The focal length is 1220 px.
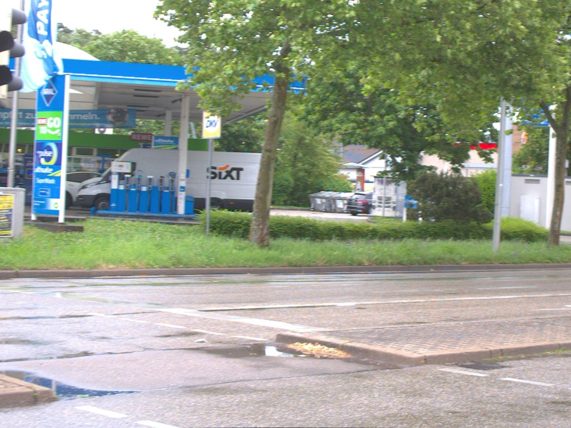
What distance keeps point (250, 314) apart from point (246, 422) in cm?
761

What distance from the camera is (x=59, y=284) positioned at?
20.0 m

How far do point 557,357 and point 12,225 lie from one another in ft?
48.5

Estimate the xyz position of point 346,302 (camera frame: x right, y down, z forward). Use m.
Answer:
(0.91, 1.32, 18.37)

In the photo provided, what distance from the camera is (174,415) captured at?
338 inches

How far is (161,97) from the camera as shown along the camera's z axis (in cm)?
4993

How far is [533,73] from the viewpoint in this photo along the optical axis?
26.1m

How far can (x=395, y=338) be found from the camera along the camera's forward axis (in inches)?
513

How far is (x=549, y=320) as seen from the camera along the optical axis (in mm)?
15615

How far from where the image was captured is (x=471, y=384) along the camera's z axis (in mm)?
10666

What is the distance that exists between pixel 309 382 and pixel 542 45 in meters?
17.2

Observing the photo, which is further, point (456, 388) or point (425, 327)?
point (425, 327)

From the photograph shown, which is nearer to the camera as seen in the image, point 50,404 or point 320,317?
point 50,404

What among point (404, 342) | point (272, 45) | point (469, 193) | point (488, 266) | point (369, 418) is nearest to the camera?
point (369, 418)

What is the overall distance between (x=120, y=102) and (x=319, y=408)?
148ft

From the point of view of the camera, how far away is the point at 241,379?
10.3 m

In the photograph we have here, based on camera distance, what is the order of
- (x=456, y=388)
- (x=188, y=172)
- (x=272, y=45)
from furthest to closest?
(x=188, y=172) > (x=272, y=45) > (x=456, y=388)

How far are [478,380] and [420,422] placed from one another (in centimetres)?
243

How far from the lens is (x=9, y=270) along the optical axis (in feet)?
73.9

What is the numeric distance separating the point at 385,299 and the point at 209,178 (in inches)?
1068

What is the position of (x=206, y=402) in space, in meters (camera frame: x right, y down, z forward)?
(-0.59, 1.40, 9.14)

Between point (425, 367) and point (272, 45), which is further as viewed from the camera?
point (272, 45)

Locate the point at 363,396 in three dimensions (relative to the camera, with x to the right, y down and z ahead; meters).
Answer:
(0.62, 1.44, 9.73)
